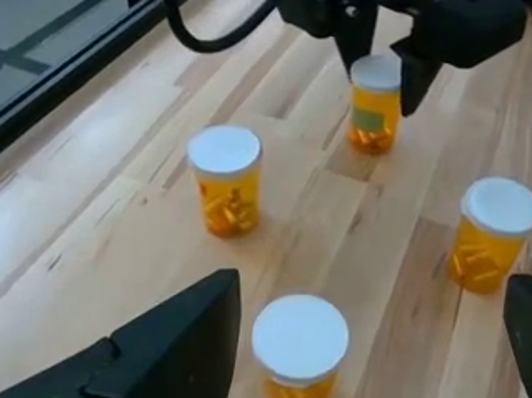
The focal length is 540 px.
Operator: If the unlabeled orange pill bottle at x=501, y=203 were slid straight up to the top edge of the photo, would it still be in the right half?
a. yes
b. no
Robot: a. yes
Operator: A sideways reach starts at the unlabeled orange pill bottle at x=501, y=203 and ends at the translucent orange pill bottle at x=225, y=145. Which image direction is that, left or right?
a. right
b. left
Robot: b. left
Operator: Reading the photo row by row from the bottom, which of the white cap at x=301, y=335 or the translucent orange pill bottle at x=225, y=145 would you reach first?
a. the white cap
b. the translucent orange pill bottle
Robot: a. the white cap
